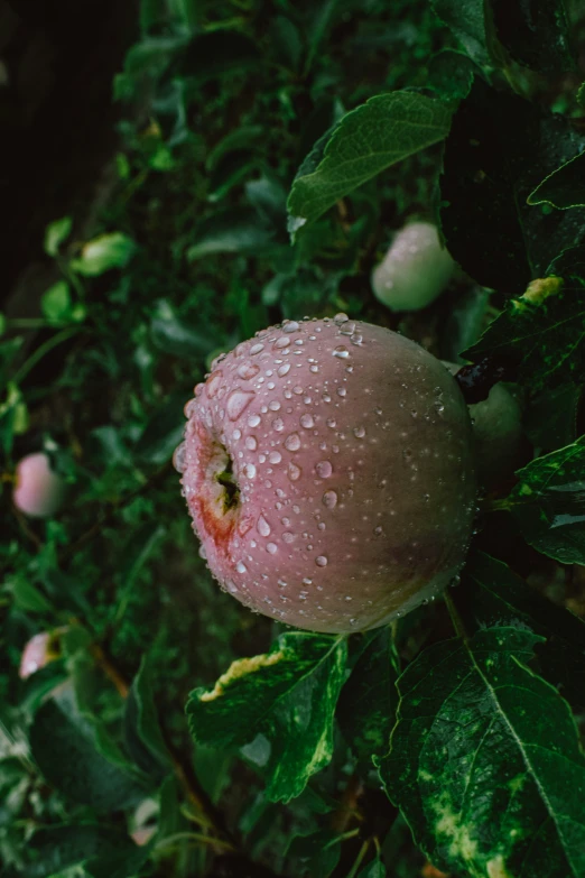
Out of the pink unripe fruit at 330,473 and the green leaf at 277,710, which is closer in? The pink unripe fruit.
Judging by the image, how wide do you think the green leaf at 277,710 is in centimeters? 3.6 cm.
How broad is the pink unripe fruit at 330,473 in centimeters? 6.8 cm.
